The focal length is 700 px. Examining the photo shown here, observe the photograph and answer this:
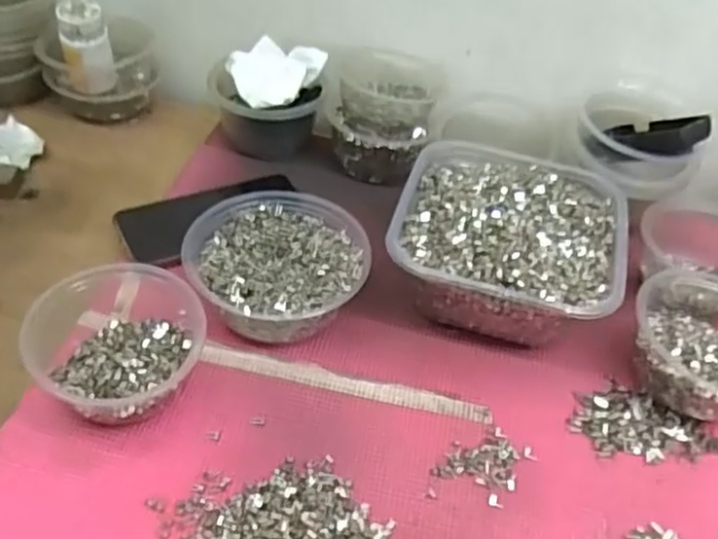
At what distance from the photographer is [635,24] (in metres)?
0.63

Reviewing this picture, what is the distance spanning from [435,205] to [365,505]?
23.5 centimetres

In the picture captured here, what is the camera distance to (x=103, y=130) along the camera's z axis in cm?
71.0

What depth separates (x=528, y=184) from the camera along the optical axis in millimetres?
565

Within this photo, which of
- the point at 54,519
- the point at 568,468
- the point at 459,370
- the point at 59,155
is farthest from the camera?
the point at 59,155

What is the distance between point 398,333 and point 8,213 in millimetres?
364

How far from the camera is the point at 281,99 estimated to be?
0.63m

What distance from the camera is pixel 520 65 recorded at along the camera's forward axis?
66.0 cm

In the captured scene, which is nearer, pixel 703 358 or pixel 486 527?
pixel 486 527

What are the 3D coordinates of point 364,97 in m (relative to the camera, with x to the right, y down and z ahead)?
(0.005, -0.158, 0.645)

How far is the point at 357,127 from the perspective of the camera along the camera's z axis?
652mm

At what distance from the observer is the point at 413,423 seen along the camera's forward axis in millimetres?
491

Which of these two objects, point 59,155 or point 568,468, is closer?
point 568,468

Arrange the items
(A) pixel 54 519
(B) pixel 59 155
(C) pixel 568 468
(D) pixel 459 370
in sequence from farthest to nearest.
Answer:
1. (B) pixel 59 155
2. (D) pixel 459 370
3. (C) pixel 568 468
4. (A) pixel 54 519

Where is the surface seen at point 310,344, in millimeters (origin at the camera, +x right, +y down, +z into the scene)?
(-36, 57, 527)

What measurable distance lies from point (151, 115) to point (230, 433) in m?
0.41

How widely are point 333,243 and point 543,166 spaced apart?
201mm

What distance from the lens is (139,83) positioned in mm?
730

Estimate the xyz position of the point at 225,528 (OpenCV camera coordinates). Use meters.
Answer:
(-0.079, 0.154, 0.415)

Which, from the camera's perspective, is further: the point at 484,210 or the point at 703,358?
the point at 484,210

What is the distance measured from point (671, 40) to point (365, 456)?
1.514ft

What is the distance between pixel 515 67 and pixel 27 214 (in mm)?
467

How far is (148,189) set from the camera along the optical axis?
67.0cm
